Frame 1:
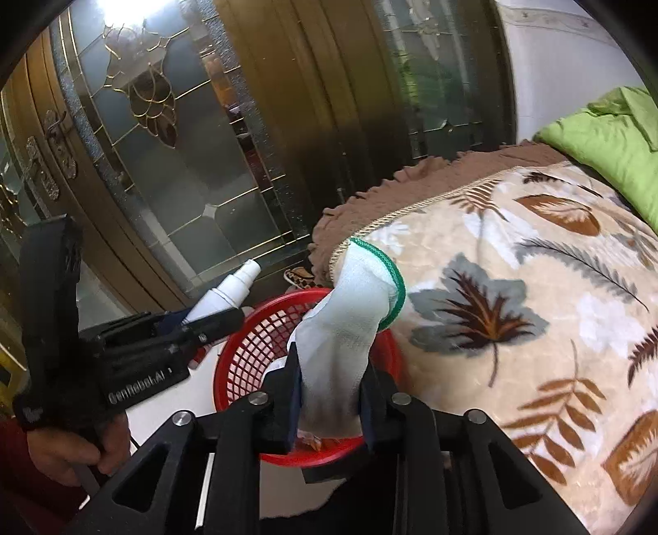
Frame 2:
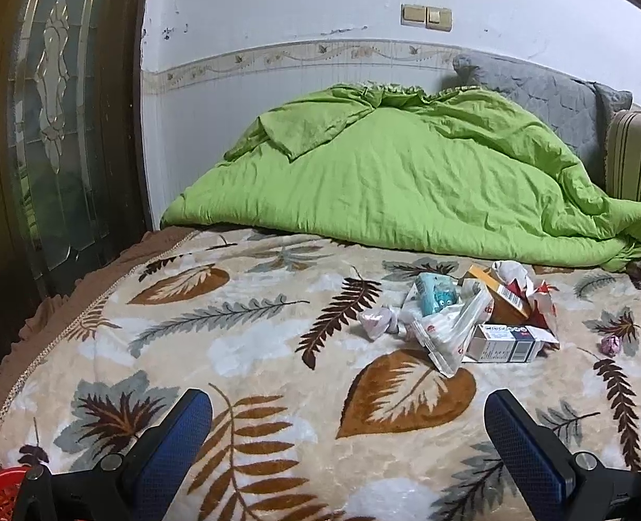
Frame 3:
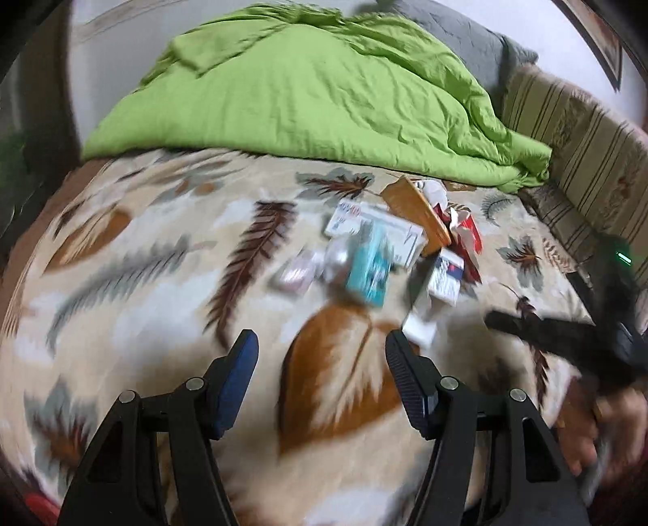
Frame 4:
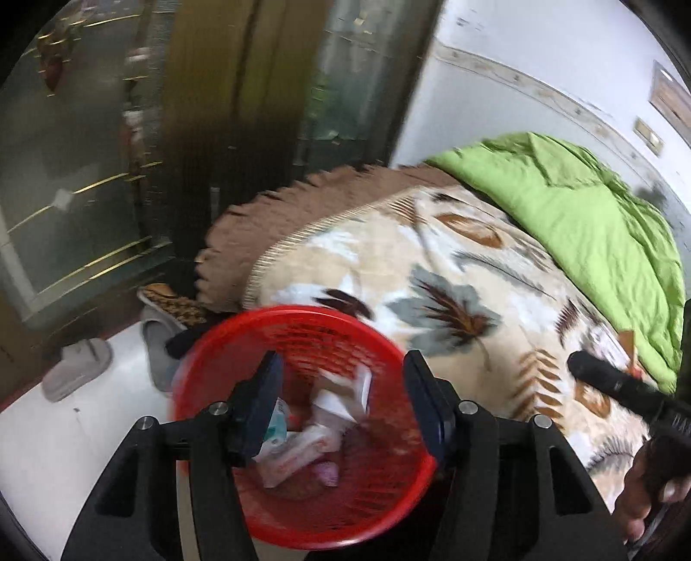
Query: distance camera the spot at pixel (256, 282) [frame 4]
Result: 318 mm
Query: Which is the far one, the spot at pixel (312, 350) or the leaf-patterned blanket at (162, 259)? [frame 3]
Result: the leaf-patterned blanket at (162, 259)
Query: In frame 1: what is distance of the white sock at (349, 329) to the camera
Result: 101 mm
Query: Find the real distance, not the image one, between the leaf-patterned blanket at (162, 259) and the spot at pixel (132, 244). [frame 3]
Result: 66 mm
